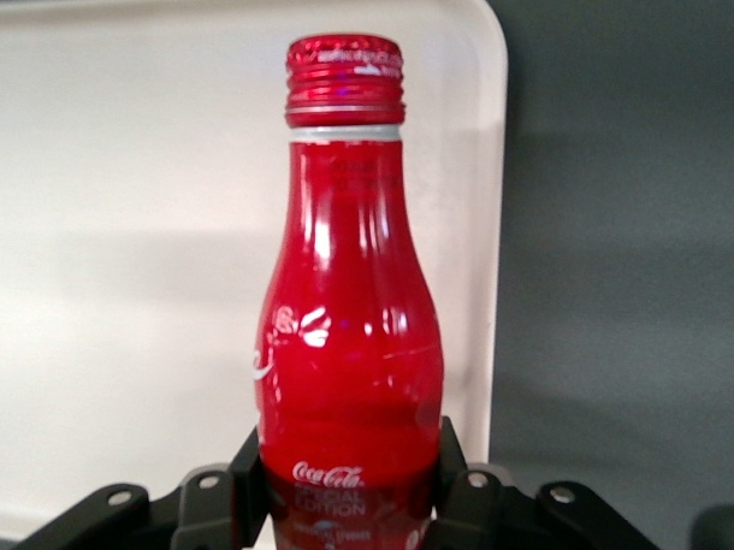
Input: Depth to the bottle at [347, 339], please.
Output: 9.3 cm
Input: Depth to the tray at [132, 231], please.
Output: 22.9 cm
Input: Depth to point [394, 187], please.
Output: 9.7 cm
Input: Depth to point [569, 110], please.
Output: 18.3 cm
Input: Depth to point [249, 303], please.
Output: 22.1 cm
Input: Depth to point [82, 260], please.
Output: 23.7 cm
